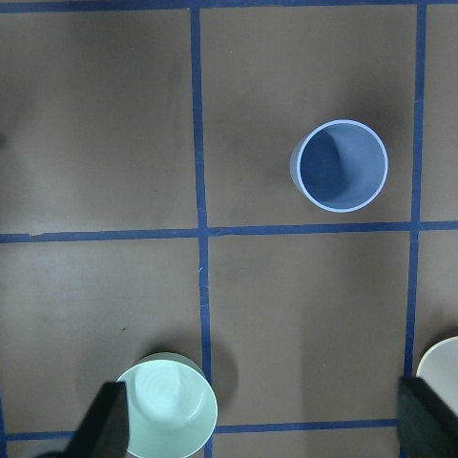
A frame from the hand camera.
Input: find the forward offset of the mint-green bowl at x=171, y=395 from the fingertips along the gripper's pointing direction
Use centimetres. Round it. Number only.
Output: 34
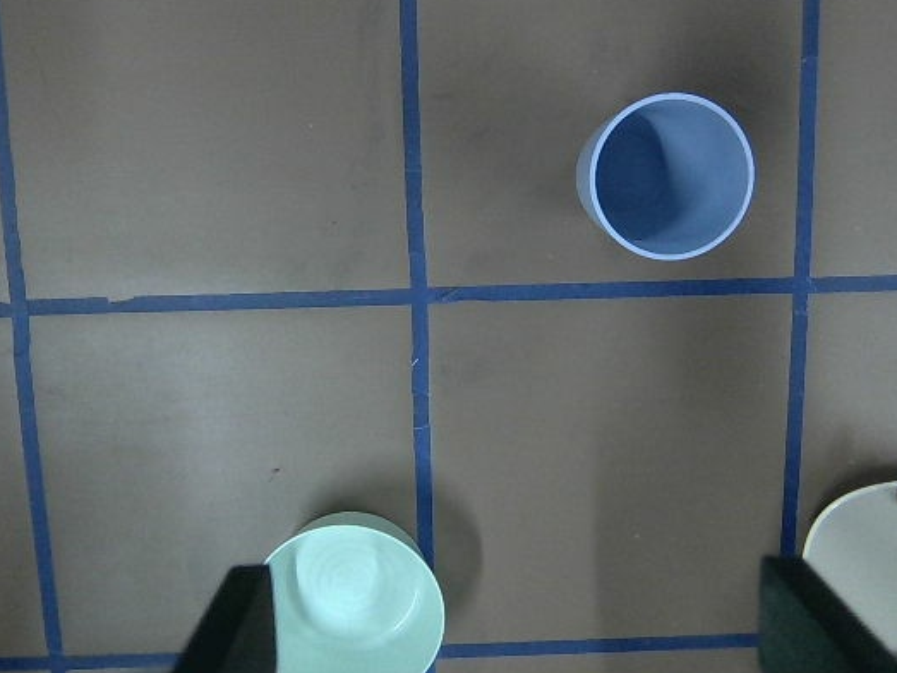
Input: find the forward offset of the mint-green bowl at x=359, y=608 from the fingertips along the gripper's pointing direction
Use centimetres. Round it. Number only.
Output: 34
